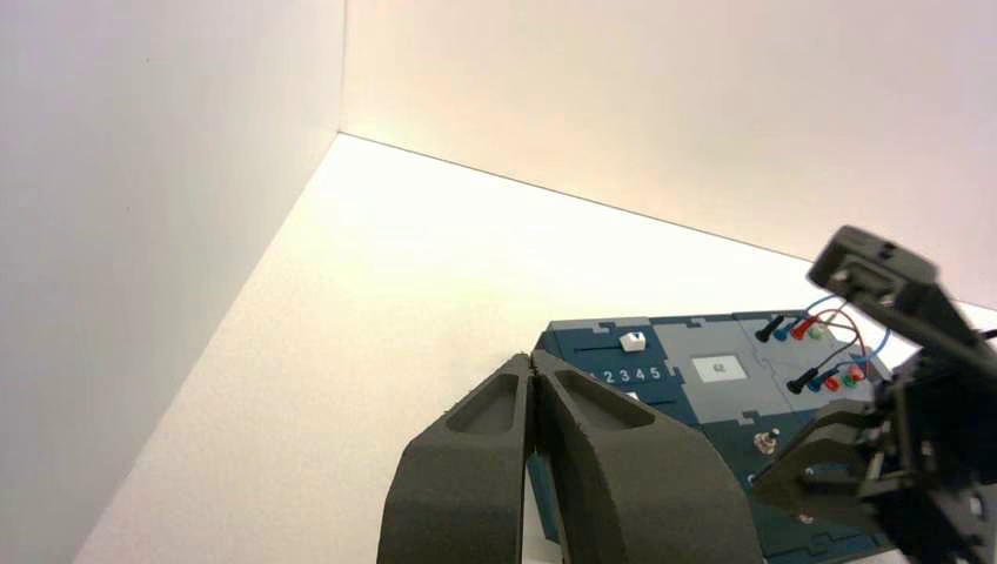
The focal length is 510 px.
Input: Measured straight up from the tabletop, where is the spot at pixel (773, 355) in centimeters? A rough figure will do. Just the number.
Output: 8
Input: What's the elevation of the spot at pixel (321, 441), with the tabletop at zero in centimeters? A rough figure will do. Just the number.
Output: 0
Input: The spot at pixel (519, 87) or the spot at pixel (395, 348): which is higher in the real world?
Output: spot at pixel (519, 87)
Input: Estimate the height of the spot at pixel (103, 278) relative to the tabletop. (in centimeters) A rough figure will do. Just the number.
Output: 15
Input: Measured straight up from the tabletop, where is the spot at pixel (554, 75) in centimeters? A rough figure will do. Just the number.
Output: 16
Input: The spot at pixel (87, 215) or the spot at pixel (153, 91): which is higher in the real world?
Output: spot at pixel (153, 91)
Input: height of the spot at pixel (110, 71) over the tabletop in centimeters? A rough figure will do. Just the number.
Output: 25
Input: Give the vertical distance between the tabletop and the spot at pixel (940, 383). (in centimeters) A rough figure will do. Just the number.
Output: 27
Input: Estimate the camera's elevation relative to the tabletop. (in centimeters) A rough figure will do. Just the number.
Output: 42
